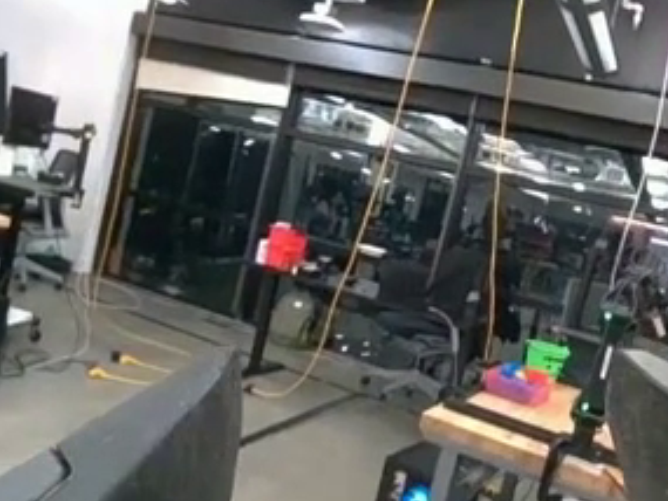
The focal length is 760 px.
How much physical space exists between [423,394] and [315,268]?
113.7 centimetres

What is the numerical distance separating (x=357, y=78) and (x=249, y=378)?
219.6 centimetres

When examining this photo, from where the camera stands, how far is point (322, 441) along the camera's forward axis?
158.20 inches

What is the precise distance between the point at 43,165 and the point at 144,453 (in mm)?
4685

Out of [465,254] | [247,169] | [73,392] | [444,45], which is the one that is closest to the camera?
[73,392]

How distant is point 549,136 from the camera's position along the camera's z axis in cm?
484.4

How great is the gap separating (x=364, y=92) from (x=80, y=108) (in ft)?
6.552

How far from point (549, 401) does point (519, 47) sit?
3180 mm

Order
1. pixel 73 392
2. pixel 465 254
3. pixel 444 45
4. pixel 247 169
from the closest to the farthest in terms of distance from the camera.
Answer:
pixel 73 392
pixel 465 254
pixel 444 45
pixel 247 169

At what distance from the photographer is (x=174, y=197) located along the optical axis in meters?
5.879

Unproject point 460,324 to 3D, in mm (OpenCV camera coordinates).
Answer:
(765, 445, 4548)

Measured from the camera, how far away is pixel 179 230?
5.855 meters

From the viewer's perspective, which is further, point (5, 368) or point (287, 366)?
point (287, 366)

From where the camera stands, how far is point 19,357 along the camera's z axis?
4222 millimetres

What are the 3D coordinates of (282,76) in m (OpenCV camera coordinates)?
(-0.369, -1.269, 5.560)

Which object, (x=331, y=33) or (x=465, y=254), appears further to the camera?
(x=331, y=33)

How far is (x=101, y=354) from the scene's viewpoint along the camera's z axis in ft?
14.983

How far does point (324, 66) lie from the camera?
541.0 cm

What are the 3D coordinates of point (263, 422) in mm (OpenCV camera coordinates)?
(-374, 927, 4105)

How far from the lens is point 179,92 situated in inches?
231.38

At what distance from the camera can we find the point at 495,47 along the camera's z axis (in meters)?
4.982

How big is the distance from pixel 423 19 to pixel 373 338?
2.182 meters

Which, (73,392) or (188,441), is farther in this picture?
(73,392)
